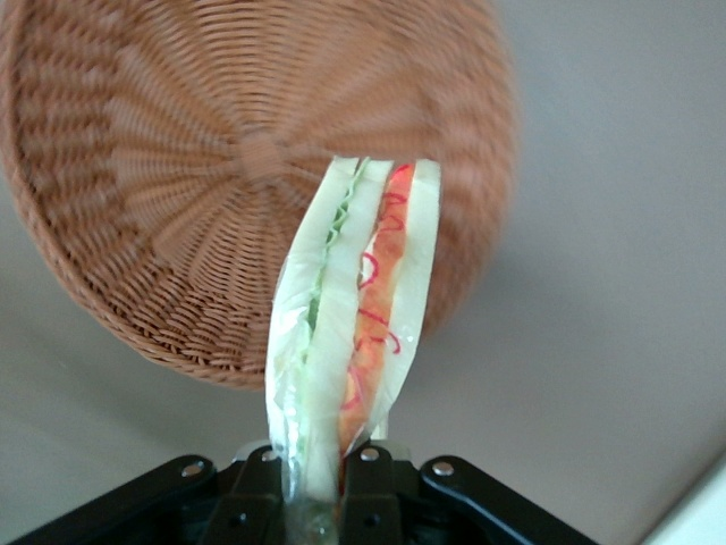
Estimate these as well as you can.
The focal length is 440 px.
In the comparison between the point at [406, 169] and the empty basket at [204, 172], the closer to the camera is the point at [406, 169].
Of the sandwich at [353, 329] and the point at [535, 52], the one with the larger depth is the point at [535, 52].
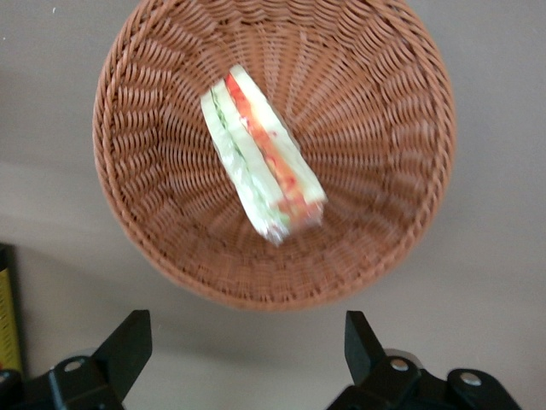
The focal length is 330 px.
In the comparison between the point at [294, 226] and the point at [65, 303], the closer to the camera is the point at [294, 226].
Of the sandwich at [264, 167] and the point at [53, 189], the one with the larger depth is the point at [53, 189].
